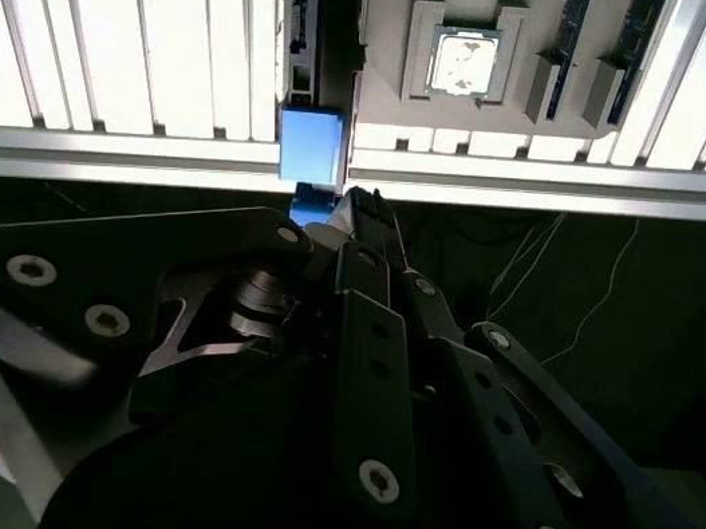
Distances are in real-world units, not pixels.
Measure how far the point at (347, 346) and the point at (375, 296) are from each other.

Between the point at (347, 346) and the point at (375, 296), the distance is 2.6 centimetres.

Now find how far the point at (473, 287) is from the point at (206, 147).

In the real scene, the point at (206, 147) and the point at (473, 287) are separated by 120.4 centimetres, point to point.

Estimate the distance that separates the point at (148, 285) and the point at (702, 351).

The straight-line distance between the point at (148, 285) and the point at (702, 351) is 192.4 centimetres.

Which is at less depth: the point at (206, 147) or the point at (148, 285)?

Looking at the point at (206, 147) and the point at (148, 285), the camera sits closer to the point at (148, 285).

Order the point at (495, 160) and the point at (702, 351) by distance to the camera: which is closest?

Of the point at (495, 160) and the point at (702, 351), the lower depth value goes to the point at (495, 160).

